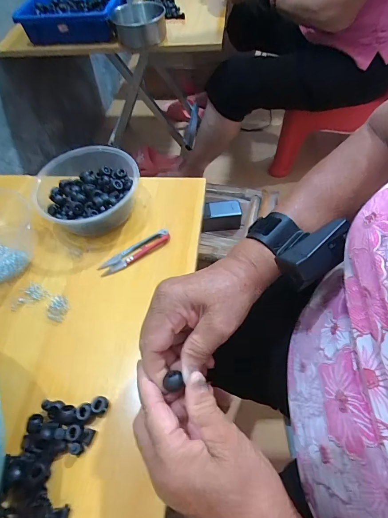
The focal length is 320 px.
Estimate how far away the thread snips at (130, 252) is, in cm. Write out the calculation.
Edges: (98, 270), (167, 230)
Real size ≈ 10.5 cm
Size in pixels = √((167 − 98)² + (270 − 230)²) = 80 px
Distance = focal length × real size ÷ size in pixels = 320 × 10.5 ÷ 80 = 42.0 cm
